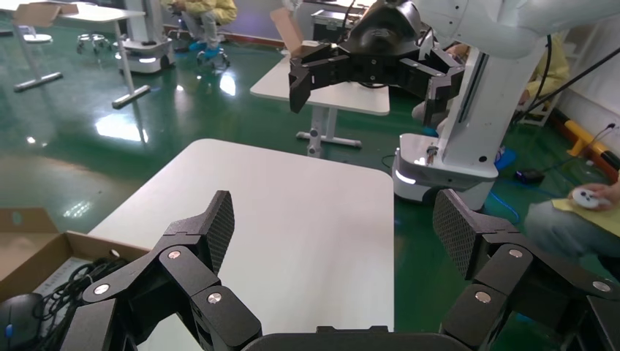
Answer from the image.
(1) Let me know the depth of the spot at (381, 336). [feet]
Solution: 0.2 ft
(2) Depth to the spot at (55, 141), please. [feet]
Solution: 7.2 ft
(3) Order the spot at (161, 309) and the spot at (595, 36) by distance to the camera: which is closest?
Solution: The spot at (161, 309)
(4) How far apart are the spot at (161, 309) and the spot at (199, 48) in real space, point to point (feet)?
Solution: 15.2 ft
